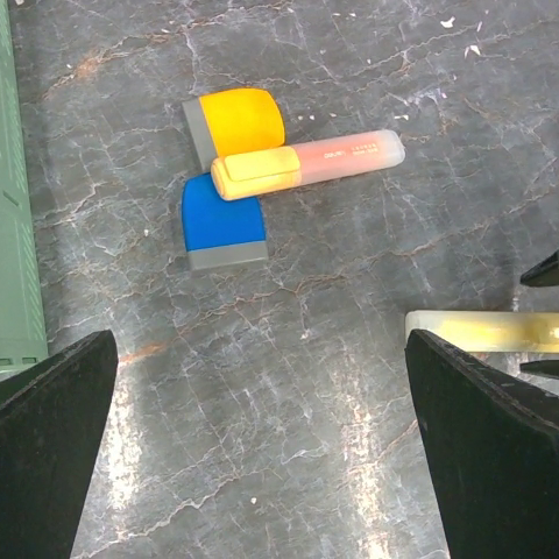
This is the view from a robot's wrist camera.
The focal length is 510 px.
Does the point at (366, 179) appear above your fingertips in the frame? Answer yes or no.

Yes.

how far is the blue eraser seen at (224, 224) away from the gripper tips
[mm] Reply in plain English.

The Euclidean distance from the gripper fingertips to the blue eraser seen at (224, 224) is 129 mm.

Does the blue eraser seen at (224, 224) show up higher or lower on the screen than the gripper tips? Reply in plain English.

In the image, the blue eraser seen at (224, 224) appears higher than the gripper tips.

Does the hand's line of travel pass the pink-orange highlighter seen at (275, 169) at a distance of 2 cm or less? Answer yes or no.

No.

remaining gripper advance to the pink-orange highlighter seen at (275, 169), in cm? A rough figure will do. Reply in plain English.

Moving straight along its axis, the tool tip reaches the level of the pink-orange highlighter seen at (275, 169) after 13 cm.

